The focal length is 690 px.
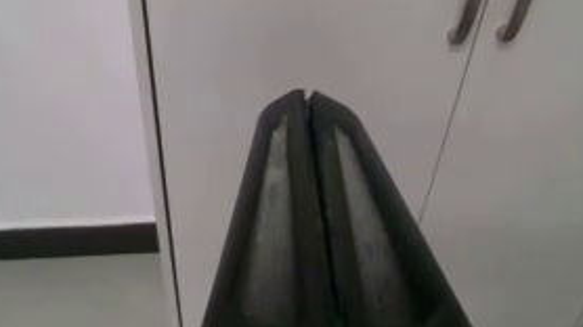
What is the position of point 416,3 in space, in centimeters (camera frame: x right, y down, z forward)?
(8.8, -11.5, 49.5)

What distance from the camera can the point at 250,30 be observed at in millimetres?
486

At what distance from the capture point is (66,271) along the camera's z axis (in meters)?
1.08

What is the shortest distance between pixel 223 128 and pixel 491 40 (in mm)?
219

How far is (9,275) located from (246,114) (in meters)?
0.69

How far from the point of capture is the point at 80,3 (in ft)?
2.53

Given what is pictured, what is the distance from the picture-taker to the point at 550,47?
54.7cm

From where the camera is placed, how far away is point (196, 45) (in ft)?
1.59

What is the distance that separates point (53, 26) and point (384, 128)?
0.43m

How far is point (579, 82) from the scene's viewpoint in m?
0.58

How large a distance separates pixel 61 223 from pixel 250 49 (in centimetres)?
66.1

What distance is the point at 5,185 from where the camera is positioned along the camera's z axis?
0.97 m

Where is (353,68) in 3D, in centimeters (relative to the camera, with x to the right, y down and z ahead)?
(4.6, -7.3, 53.1)

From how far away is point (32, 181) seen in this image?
0.97 meters

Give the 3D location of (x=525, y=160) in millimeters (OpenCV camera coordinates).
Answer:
(213, -3, 646)

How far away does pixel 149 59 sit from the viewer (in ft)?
1.58

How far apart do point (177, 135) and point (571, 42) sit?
0.32 meters

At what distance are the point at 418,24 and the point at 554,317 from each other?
1.745ft

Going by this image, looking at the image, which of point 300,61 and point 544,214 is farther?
point 544,214
